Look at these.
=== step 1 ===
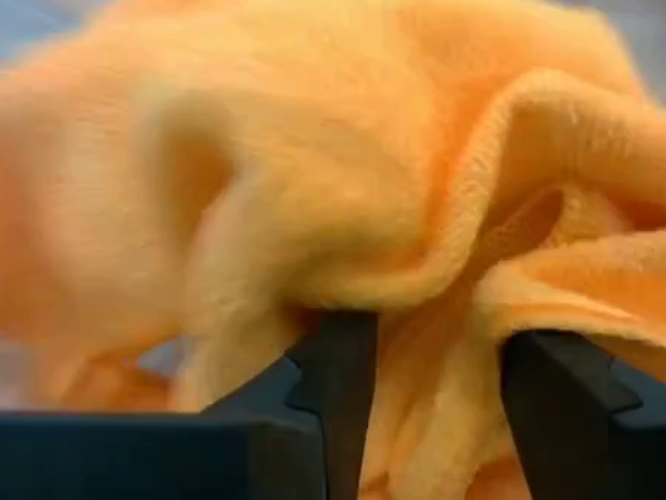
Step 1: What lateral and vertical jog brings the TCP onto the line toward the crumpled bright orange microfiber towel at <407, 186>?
Left: 8mm / up: 33mm.

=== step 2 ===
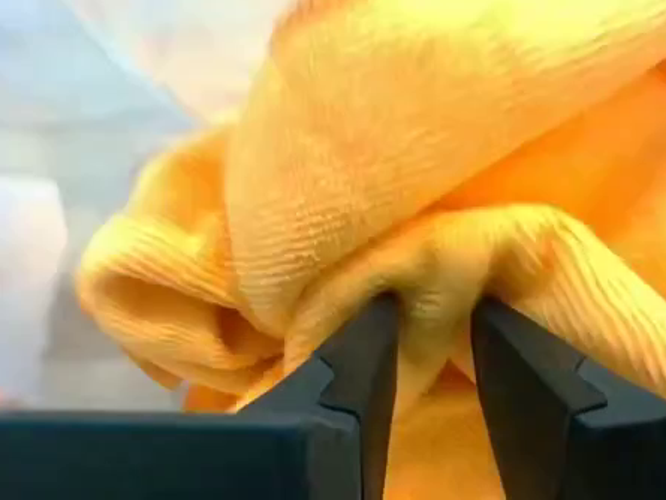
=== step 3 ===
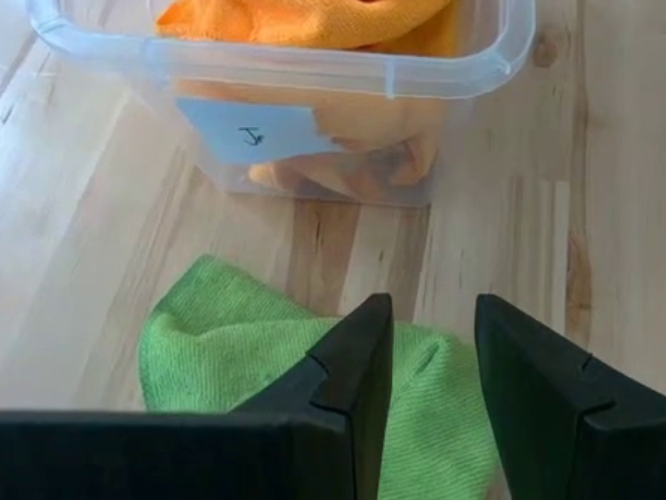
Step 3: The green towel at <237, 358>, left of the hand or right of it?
Left.

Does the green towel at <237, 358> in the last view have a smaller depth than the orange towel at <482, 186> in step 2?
No.

